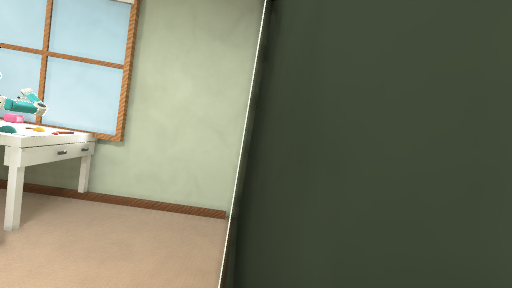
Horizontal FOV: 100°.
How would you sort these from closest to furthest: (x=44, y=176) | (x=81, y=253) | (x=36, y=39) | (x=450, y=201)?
(x=450, y=201) < (x=81, y=253) < (x=36, y=39) < (x=44, y=176)

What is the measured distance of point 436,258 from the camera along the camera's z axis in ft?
0.336

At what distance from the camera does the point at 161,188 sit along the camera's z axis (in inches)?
101.82

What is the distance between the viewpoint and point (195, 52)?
2.484 metres

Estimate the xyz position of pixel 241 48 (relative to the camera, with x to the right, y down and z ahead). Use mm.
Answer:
(-169, -1112, 2508)

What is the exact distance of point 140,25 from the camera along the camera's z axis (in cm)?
243.0

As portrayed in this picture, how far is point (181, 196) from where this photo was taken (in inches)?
102.63

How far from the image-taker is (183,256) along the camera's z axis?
5.735 ft

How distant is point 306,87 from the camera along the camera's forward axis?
1.291ft

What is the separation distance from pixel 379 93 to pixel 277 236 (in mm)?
348

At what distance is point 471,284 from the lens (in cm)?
8.7

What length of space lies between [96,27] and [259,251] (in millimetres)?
2911

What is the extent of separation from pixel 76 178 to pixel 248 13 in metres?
2.776

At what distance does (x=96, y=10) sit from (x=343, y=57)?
307.2 cm

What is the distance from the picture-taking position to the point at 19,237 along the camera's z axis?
1.648 metres

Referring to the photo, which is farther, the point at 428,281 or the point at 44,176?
the point at 44,176

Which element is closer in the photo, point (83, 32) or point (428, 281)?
point (428, 281)

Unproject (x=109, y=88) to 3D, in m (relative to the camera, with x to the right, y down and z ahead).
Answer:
(-1.629, -0.617, 2.396)

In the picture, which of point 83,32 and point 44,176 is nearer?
point 83,32

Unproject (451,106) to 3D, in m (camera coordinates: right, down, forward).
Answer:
(0.098, -0.019, 0.107)

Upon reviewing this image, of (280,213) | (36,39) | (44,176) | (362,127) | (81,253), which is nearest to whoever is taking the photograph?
(362,127)

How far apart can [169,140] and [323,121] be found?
2.524 m

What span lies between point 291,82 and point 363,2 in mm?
329
